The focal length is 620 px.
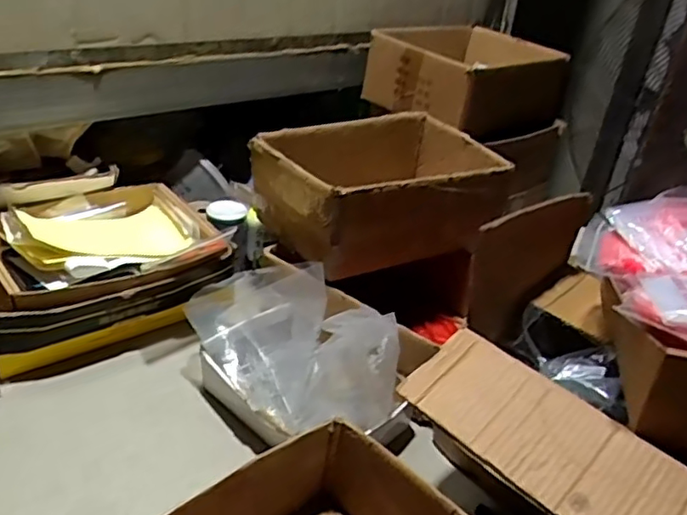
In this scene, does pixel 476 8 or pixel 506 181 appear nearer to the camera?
pixel 506 181

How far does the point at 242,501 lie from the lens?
600 millimetres

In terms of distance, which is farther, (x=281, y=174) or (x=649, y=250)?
(x=281, y=174)

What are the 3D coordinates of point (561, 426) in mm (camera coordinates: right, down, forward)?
(207, 160, 587)

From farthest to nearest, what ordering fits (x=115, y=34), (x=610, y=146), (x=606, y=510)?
1. (x=610, y=146)
2. (x=115, y=34)
3. (x=606, y=510)

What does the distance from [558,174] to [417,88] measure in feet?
3.02

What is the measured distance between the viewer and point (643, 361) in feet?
1.88

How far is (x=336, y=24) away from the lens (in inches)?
44.80

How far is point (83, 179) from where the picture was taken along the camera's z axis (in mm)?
957

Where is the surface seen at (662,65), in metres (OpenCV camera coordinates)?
(1.044, -0.627, 2.027)

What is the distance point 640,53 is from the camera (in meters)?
2.11

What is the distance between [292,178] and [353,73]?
0.46 metres

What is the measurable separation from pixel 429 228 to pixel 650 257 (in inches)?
13.71

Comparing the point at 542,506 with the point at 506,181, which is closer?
the point at 542,506

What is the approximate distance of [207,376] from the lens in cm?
82.1

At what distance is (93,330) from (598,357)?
0.64 m

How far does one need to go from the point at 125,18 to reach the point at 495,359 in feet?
2.25

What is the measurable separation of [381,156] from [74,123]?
51.2 cm

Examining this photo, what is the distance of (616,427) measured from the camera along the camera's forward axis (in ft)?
1.91

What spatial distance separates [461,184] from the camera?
2.956 feet

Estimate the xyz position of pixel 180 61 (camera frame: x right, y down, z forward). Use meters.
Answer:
(-0.255, -0.307, 0.972)

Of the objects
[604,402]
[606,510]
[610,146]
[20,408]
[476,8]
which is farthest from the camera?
[610,146]

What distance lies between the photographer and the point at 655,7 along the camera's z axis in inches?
78.27
